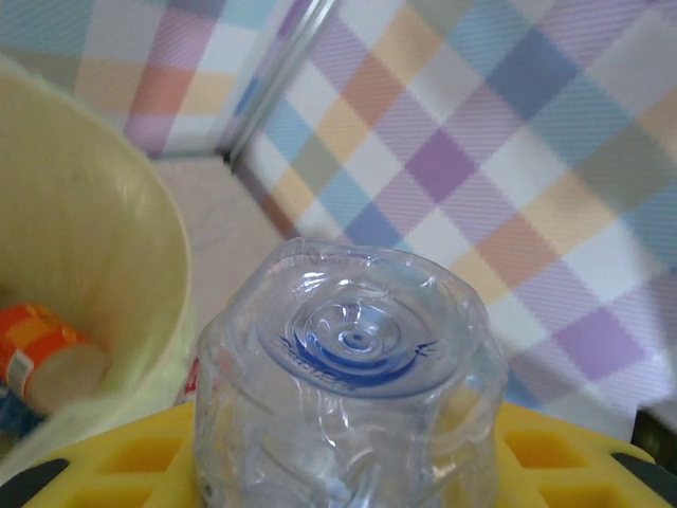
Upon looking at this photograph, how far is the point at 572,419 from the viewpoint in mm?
637

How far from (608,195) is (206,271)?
579 mm

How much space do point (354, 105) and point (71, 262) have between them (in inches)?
20.78

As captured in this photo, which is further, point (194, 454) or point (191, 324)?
point (191, 324)

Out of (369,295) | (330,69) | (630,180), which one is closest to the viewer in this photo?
(369,295)

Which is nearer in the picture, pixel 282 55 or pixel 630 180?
pixel 630 180

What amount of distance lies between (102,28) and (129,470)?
59.5cm

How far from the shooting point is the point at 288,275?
95 millimetres

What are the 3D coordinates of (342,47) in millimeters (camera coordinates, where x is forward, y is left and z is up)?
(710, -17, 358)

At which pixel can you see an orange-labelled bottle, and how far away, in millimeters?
[42,355], 302 millimeters

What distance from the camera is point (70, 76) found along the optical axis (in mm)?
528

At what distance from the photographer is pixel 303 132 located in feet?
2.610

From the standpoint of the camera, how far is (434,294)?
0.094 meters

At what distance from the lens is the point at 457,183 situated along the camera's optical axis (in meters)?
0.654

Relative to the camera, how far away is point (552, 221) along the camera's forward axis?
0.589 metres

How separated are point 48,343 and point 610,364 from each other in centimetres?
68.0

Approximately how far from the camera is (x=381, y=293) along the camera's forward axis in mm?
94

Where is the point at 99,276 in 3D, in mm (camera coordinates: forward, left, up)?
(339, 191, -18)
